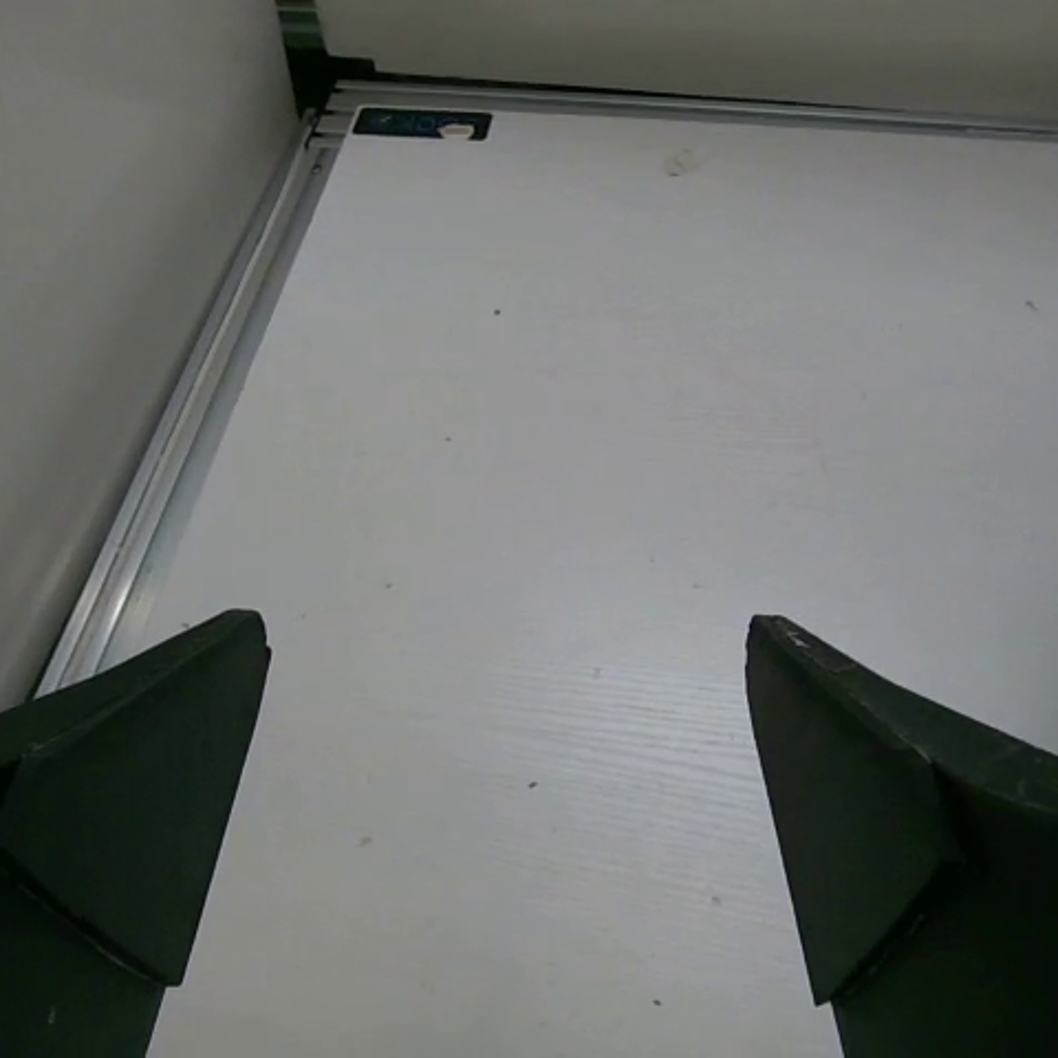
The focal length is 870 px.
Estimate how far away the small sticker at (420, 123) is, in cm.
71.2
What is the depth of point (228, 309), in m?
0.62
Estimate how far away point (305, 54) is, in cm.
72.8
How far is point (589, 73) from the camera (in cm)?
70.1
